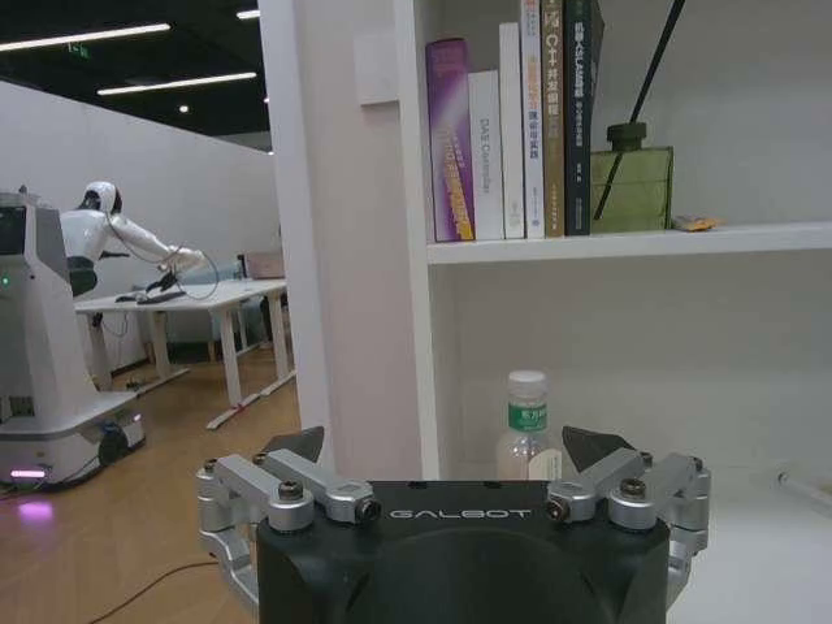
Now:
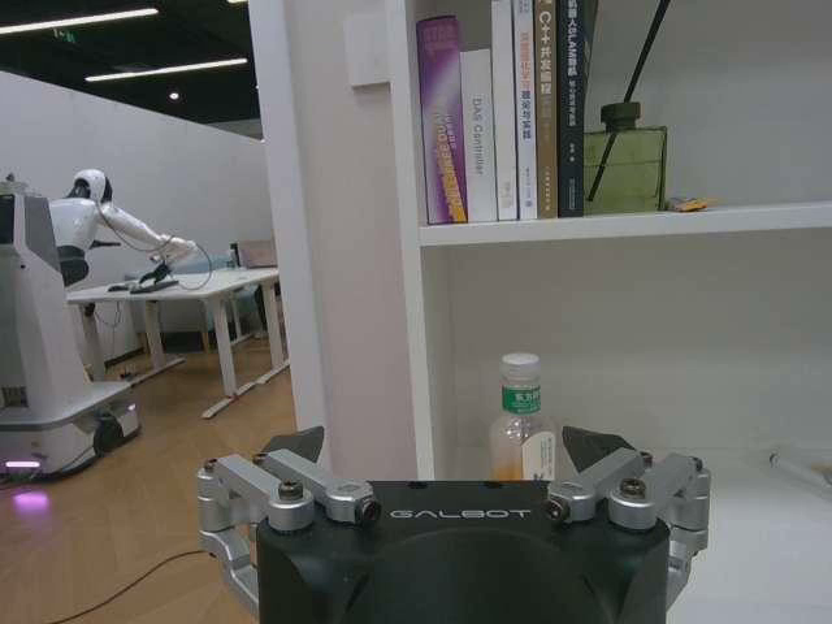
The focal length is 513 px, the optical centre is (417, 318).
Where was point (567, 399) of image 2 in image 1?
[573, 416]
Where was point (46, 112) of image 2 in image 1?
[58, 125]
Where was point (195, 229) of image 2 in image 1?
[201, 239]
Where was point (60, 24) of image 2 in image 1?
[73, 39]
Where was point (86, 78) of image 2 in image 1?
[97, 91]
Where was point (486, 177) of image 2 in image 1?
[494, 196]
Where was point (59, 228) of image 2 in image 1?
[69, 239]
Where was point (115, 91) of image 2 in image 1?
[125, 104]
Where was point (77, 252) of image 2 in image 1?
[86, 263]
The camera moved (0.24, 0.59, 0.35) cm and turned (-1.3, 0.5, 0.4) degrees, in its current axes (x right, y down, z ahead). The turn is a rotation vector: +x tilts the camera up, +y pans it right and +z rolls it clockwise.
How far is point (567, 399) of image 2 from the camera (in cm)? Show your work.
Same point in image 1: (573, 416)
Lens distortion: small
With the camera's turn undone = (573, 416) rotated by (1.3, -0.5, -0.4) degrees = (568, 403)
Disparity in y = 403 - 399 = 4 px, too small to triangulate
Estimated depth ≈ 75.5 cm
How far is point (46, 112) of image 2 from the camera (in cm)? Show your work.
Same point in image 1: (58, 125)
Lens distortion: small
With the camera's turn undone = (58, 125) rotated by (1.3, -0.5, -0.4) degrees = (47, 113)
Disparity in x = 47 - 46 = 1 px, too small to triangulate
Estimated depth ≈ 356.7 cm
